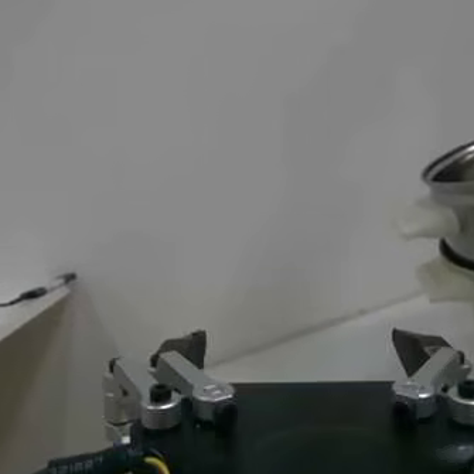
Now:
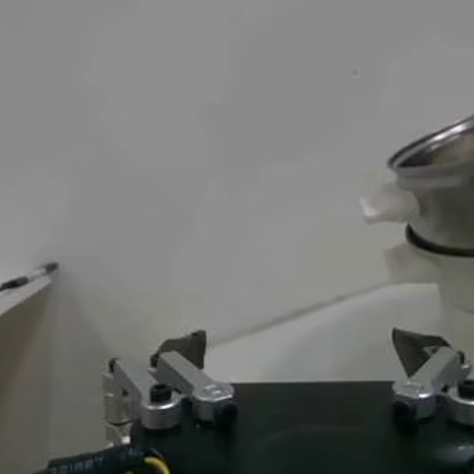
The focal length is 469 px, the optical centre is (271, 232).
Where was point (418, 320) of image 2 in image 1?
[444, 335]
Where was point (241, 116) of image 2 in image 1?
[262, 126]
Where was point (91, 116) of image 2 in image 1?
[111, 126]
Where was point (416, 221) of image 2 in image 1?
[455, 238]
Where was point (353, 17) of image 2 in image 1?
[377, 26]
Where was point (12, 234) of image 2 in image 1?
[30, 244]
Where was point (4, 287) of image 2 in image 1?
[23, 298]
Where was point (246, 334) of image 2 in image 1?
[266, 347]
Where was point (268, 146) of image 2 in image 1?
[289, 156]
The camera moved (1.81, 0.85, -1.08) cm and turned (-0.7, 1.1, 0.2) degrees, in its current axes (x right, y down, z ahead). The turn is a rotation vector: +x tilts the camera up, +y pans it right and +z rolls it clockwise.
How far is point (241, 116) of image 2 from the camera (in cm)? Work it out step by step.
Same point in image 1: (262, 126)
Lens distortion: small
With the camera's turn undone = (262, 126) rotated by (0.7, -1.1, -0.2) degrees = (253, 120)
Shift in x = 253 - 241 = 12 px
Pixels from centre = 253 - 271 = -18 px
Depth = (focal length * move right - pixels from centre * move ahead) / shift = (469 * 1.81 - (-18) * (-1.08)) / 12 = (848.89 - 19.44) / 12 = 829.45 / 12 = 69.1 cm
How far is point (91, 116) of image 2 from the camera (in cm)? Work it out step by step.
Same point in image 1: (111, 126)
Lens distortion: small
With the camera's turn undone = (111, 126) rotated by (0.7, -1.1, -0.2) degrees = (100, 120)
Shift in x = 100 - 91 = 9 px, too small to triangulate
Depth ~ 69.5 cm
